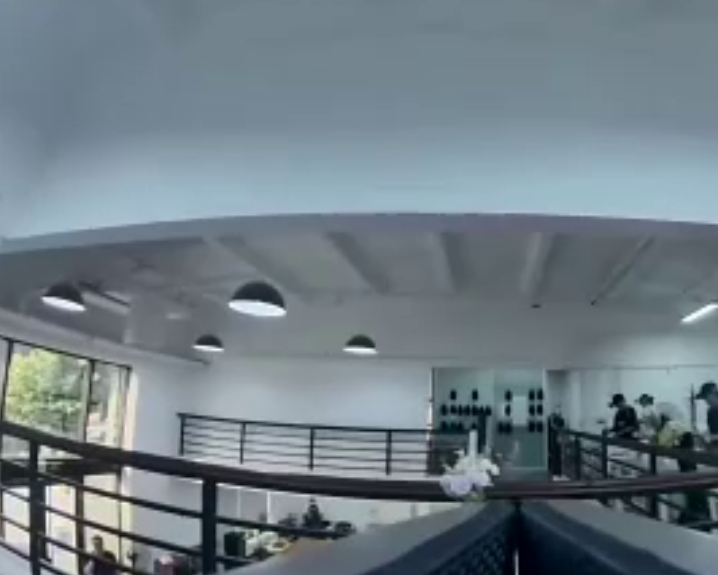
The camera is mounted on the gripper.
camera-nearest of the spot at pixel (695,112) and the spot at pixel (306,79): The spot at pixel (695,112)
lens-to-spot at pixel (411,249) distance: 5.9 m
the spot at pixel (641,1) distance to camera: 1.8 m
the spot at pixel (678,1) depth (from camera): 1.6 m
depth at the spot at pixel (554,66): 1.8 m
